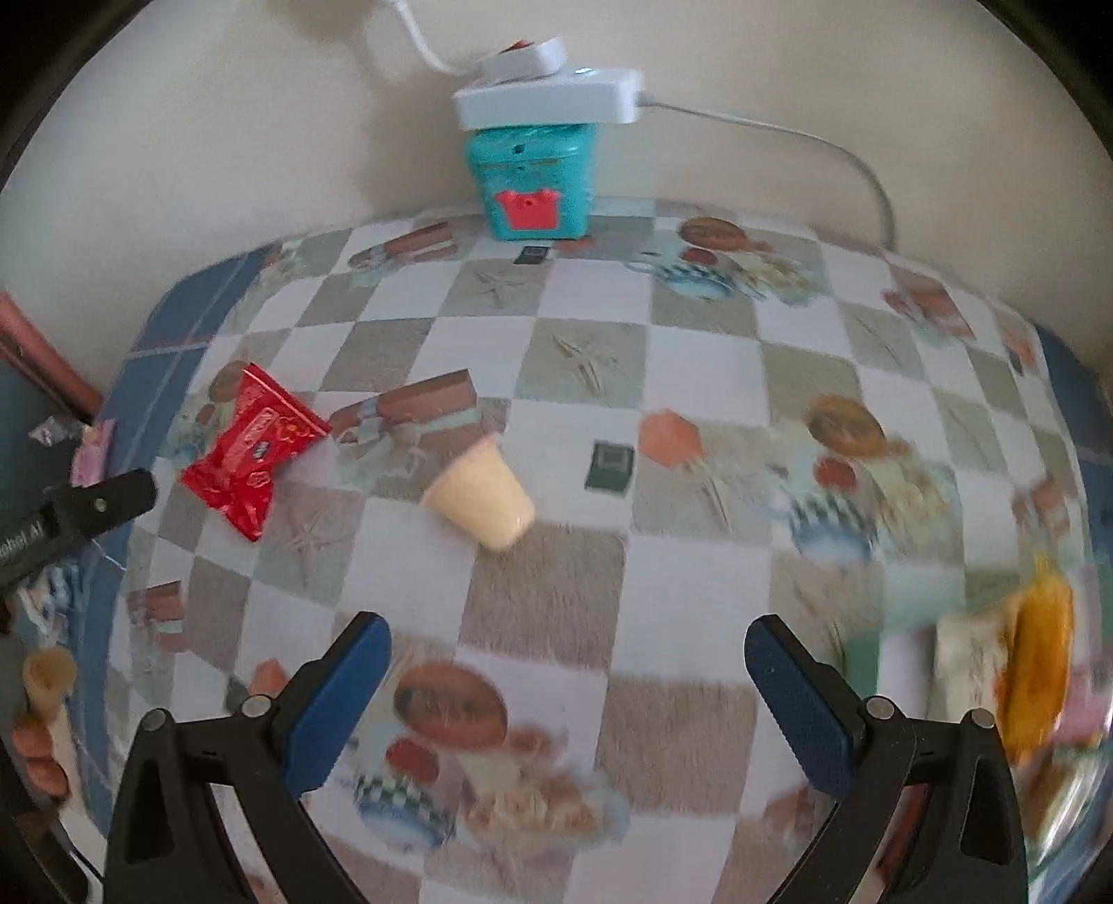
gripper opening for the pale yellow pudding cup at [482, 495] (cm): 4.0
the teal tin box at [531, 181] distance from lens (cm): 21.6
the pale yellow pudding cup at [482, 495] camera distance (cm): 16.4
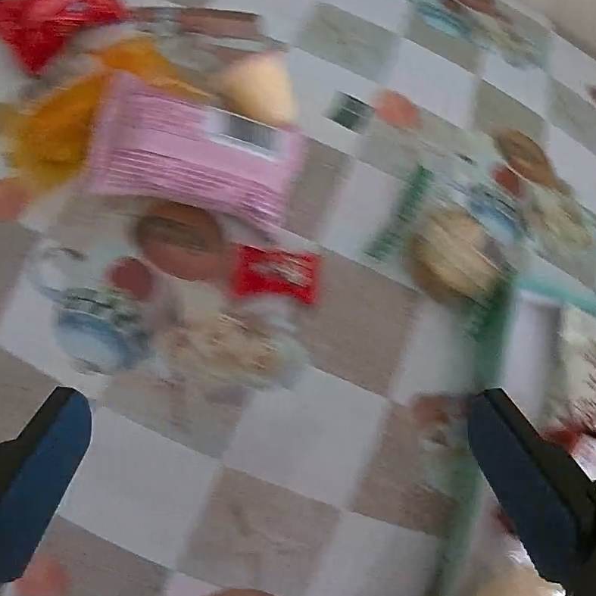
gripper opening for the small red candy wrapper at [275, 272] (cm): 2.5
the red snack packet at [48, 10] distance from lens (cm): 22.5
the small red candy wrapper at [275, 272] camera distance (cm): 22.6
